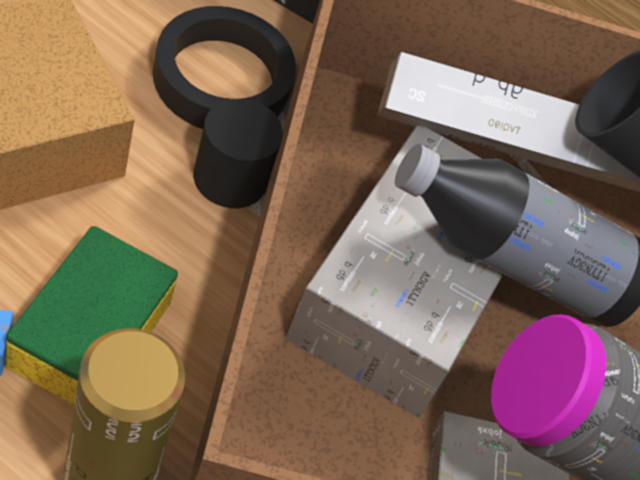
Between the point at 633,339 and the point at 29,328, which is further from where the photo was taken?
the point at 633,339

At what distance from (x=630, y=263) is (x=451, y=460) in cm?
16.6

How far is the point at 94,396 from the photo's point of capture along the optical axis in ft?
2.114

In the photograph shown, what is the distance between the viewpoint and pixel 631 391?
2.185 ft

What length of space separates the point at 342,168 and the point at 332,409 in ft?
0.634

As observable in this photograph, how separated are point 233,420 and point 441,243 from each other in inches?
6.79

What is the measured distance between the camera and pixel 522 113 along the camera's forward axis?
866 millimetres

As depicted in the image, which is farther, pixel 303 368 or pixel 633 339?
pixel 633 339

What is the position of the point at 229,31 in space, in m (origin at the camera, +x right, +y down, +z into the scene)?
(-0.067, -0.155, 0.968)

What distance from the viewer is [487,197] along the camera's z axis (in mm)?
783

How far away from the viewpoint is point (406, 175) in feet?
2.590

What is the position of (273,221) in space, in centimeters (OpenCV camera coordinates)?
(-2.7, -1.1, 74.4)

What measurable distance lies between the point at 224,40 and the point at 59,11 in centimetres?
14.5

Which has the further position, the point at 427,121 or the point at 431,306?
the point at 427,121

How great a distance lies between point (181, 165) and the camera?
90.4 centimetres

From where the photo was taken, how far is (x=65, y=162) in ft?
2.757

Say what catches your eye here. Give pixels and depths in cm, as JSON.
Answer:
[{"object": "box", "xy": [395, 293], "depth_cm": 80.1}, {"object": "sponge", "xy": [87, 309], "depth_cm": 78.0}]

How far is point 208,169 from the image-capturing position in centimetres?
87.0
